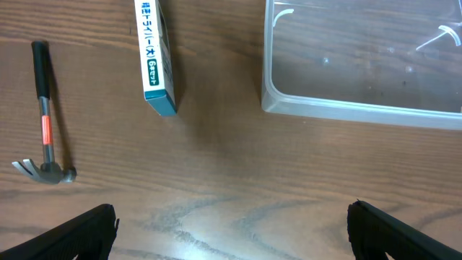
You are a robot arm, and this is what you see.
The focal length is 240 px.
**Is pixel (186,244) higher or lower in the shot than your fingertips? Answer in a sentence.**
In the shot, pixel (186,244) appears lower than the fingertips.

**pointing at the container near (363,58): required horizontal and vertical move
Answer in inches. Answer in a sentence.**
The planar move that aligns the end effector with the container near (363,58) is 7.2 in to the right and 0.8 in up.

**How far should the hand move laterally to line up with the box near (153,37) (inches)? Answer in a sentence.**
Compared with the fingertips, the box near (153,37) sits off to the side by 3.1 in to the left.

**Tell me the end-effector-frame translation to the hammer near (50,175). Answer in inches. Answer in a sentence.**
The hand-frame displacement from the fingertips to the hammer near (50,175) is 7.6 in to the left, 3.2 in down and 5.1 in forward.

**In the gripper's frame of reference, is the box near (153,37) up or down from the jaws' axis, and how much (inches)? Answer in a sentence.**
On the wrist cam picture, the box near (153,37) is away from where the fingers aim, vertically, by 2.1 in up.

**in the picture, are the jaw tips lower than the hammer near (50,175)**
Yes.

